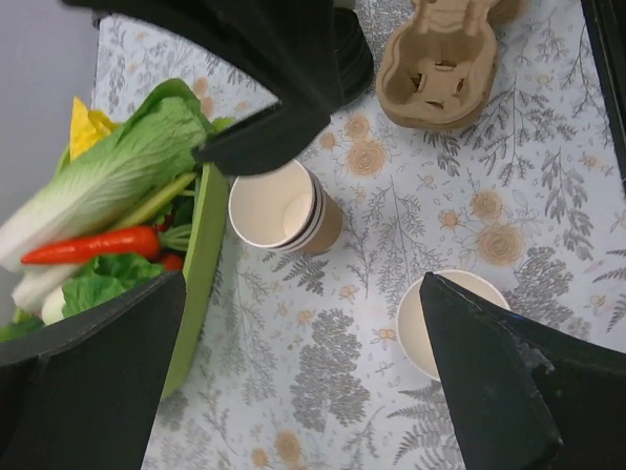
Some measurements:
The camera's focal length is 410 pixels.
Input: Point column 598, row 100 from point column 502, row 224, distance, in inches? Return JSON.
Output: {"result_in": 5.8}
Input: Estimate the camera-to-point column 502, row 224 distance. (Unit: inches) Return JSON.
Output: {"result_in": 15.9}
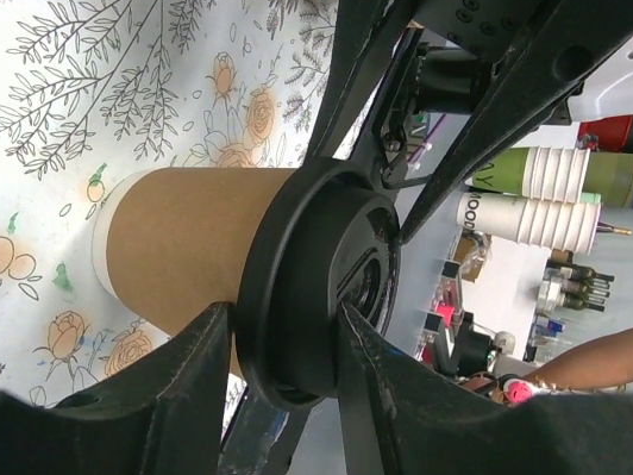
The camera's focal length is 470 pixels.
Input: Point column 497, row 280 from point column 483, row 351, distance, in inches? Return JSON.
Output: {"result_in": 52.5}
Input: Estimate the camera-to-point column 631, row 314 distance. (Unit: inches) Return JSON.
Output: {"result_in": 90.9}
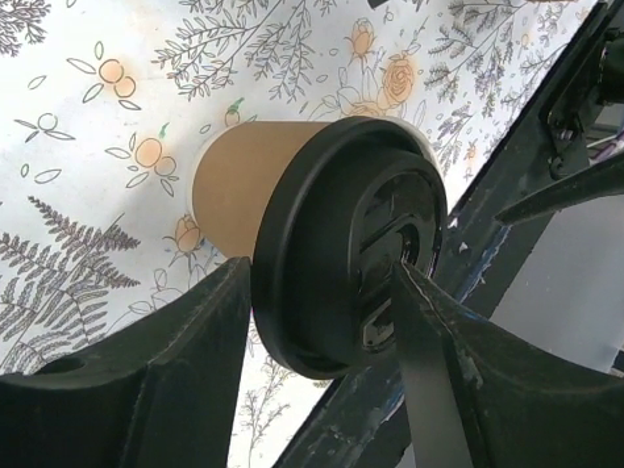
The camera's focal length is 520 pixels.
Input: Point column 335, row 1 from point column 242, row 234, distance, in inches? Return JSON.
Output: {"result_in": 5.6}
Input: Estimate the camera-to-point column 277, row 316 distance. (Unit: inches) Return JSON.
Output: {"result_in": 5.8}
